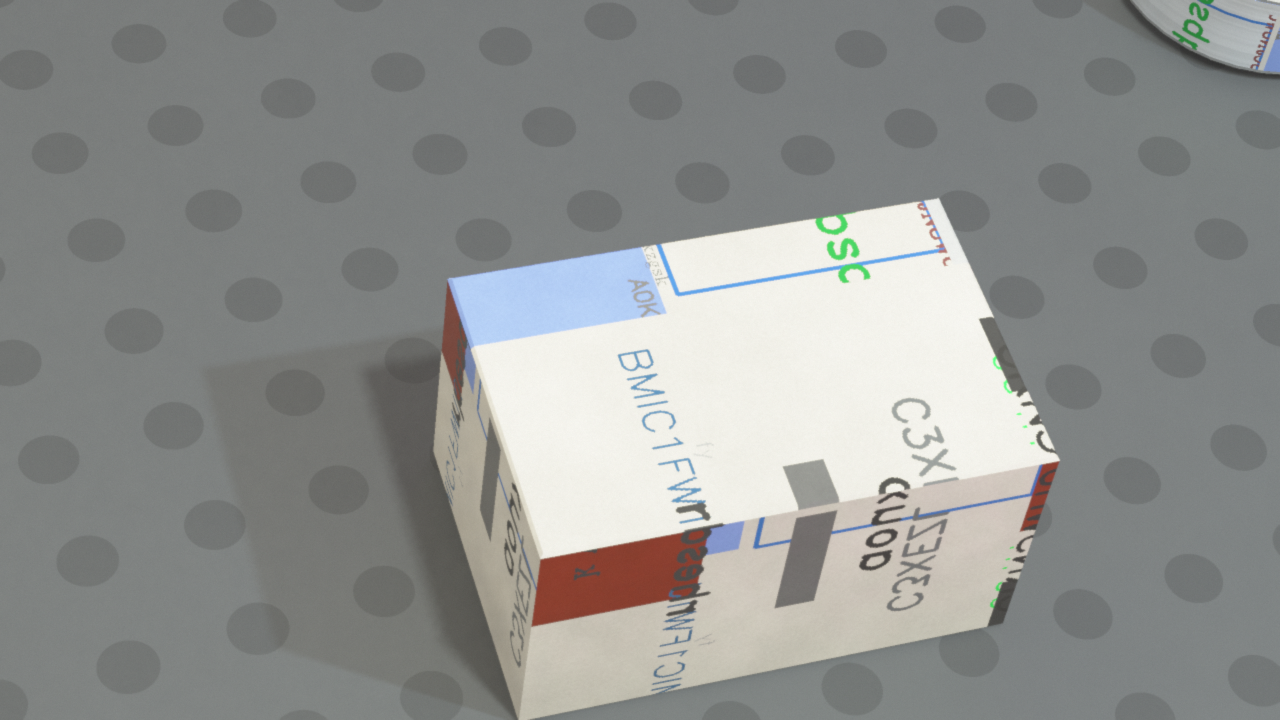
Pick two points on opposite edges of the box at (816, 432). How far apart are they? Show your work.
Real size ≈ 14.0 cm
Endpoints: (451, 506), (1026, 390)
Size in pixels = √((1026 - 451)² + (506 - 390)²) = 587 px
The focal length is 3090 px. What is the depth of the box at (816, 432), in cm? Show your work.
Depth = focal length · real size / size in pixels = 3090 · 14.0 / 587 = 73.7 cm
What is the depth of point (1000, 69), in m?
0.856
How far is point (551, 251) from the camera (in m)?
0.799
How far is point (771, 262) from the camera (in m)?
0.715
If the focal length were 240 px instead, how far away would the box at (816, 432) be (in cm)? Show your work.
Depth = focal length · real size / size in pixels = 240 · 14.0 / 587 = 5.7 cm
